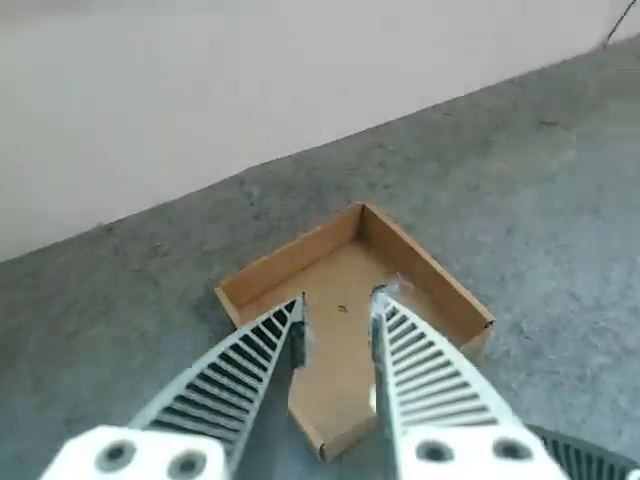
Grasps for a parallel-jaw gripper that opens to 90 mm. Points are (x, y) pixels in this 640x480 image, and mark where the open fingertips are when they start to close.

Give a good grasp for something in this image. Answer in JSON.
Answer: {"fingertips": [[389, 280], [429, 252]]}

